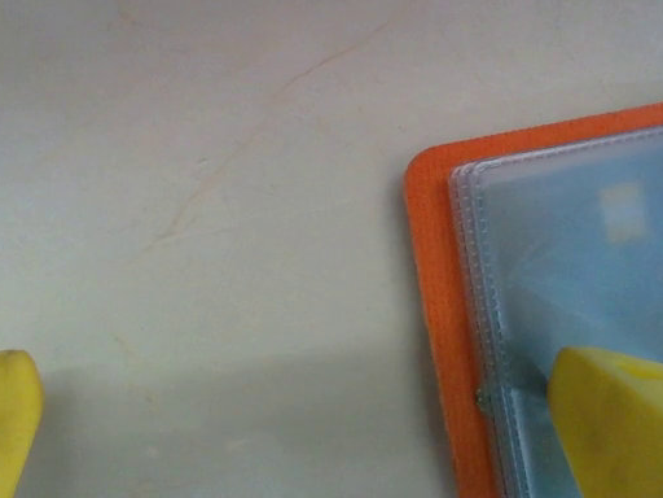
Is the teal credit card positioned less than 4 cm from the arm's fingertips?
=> nope
